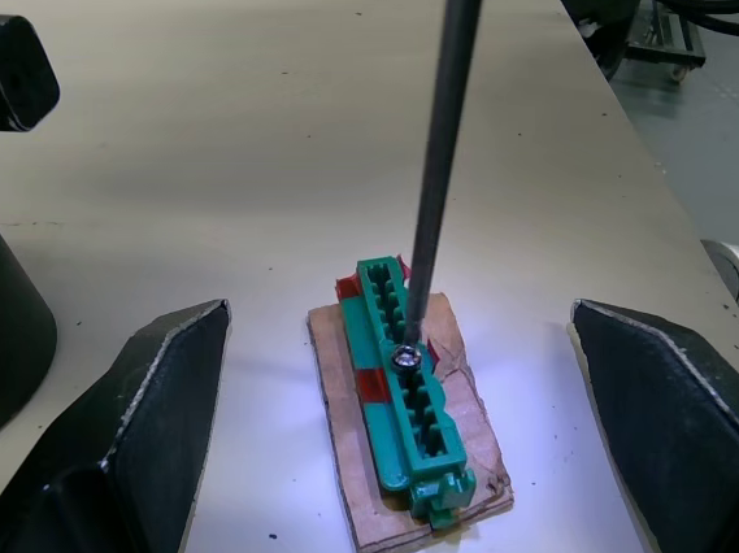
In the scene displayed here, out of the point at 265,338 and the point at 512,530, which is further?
the point at 265,338

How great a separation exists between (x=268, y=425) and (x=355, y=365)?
2.0 centimetres

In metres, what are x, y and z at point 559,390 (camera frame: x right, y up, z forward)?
(0.037, -0.022, 0.099)

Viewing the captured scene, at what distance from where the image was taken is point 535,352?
10.5cm

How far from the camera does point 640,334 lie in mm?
80

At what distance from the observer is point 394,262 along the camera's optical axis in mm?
103

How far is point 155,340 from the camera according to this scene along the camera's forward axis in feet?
0.262

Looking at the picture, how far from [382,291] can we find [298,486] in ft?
0.128

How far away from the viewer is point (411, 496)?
80 mm

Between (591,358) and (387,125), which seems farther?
(387,125)

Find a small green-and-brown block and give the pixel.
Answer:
(403, 409)

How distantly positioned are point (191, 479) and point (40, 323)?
4.5cm

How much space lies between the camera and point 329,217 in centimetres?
13.4

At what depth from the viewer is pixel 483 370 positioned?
102 millimetres

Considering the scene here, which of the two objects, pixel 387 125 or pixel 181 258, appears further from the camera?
pixel 387 125

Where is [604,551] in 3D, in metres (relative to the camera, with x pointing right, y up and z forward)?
(0.037, -0.043, 0.079)

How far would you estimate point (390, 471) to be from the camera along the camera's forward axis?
0.080 meters

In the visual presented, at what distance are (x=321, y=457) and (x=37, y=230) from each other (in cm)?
9.6
